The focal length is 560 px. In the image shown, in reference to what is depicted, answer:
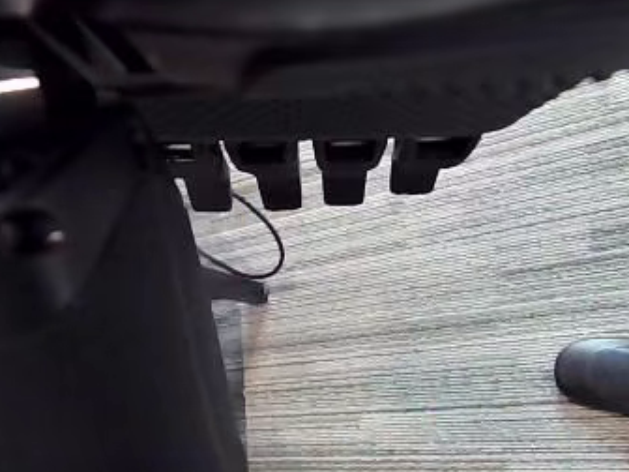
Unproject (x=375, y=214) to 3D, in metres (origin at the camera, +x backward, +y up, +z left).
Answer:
(-0.665, 0.023, -0.071)

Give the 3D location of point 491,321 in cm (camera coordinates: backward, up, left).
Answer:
(-58.3, -8.9, -18.1)

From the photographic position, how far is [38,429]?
0.045m

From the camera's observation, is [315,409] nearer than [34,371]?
No

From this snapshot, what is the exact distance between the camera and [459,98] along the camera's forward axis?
0.210 ft

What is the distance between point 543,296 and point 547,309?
1.3 centimetres

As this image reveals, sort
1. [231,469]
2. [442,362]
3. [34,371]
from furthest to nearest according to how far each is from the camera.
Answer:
[442,362]
[231,469]
[34,371]

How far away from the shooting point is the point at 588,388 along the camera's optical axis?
0.517 m

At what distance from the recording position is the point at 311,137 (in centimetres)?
7.2

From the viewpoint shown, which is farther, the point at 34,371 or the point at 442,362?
the point at 442,362

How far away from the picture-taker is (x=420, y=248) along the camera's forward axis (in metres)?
0.632

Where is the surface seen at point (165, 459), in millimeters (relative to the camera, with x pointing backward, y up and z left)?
(-55, -23, 15)

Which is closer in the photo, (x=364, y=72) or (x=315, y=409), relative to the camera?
(x=364, y=72)

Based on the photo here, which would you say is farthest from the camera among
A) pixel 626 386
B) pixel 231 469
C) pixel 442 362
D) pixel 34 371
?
pixel 442 362

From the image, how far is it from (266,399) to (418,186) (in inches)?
23.74

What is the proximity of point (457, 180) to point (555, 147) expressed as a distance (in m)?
0.098

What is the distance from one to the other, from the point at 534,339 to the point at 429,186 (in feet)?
1.621

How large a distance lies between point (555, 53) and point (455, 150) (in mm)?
48

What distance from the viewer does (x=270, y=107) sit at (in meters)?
0.064

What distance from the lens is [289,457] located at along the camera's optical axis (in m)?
0.649

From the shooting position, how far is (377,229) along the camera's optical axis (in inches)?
26.03

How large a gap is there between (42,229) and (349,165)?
7.3 cm

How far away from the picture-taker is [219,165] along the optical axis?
0.097m
